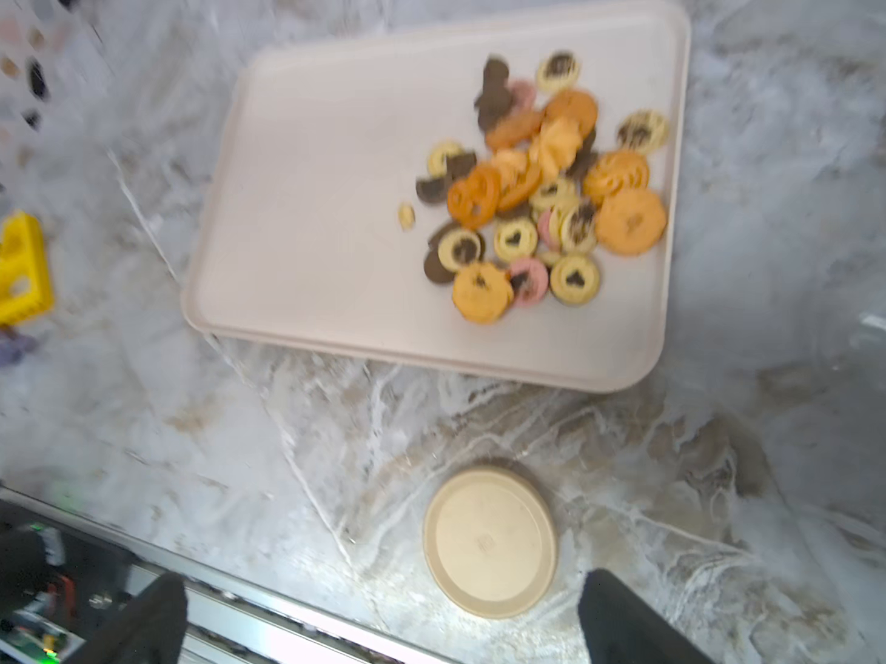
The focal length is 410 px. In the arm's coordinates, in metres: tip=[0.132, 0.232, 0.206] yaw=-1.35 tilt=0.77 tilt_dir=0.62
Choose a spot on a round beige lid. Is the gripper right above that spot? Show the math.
Round beige lid: pixel (488, 536)
Spot straight below the gripper: (484, 515)
Gap right in the image ≈ 0.001 m
Gap up in the image ≈ -0.012 m
Image right, in the arm's axes = (cos(yaw), sin(yaw)) = (cos(-1.35), sin(-1.35)) = (0.219, -0.976)
Image up, in the arm's axes = (-sin(yaw), cos(yaw)) = (0.976, 0.219)
Move = gap right · image right + gap up · image up = 0.001 · (0.219, -0.976) + (-0.012) · (0.976, 0.219) = (-0.011, -0.004) m
Target = tip + move = (0.132, 0.232) + (-0.011, -0.004) = (0.121, 0.228) m
Distance to move = √((-0.011)² + (-0.004)²) = 0.012 m
Lined up (within 0.02 m)? 0.012 < 0.02, so yes
